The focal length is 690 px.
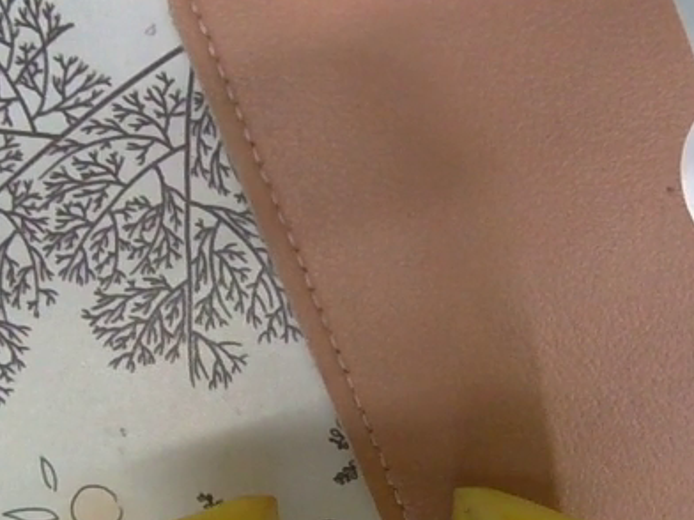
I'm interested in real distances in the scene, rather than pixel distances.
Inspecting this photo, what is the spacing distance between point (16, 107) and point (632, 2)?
0.279 ft

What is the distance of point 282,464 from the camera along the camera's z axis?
0.097 m

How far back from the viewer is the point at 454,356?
0.303ft

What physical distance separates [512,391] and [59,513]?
67 mm

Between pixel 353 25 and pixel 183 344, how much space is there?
49mm

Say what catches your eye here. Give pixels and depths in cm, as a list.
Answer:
- card holder [524, 257]: 9.1 cm

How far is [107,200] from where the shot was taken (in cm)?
9.7

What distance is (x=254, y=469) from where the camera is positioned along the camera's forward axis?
0.097 m

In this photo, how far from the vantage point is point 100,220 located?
9.7 centimetres

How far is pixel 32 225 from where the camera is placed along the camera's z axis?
0.098 m

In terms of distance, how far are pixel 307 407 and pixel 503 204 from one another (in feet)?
0.127

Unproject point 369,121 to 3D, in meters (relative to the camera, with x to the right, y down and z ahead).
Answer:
(0.003, -0.018, 0.092)

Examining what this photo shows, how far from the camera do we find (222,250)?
9.7 cm

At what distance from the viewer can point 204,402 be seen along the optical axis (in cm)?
9.7

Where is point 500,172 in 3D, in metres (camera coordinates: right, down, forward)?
(0.020, -0.011, 0.091)
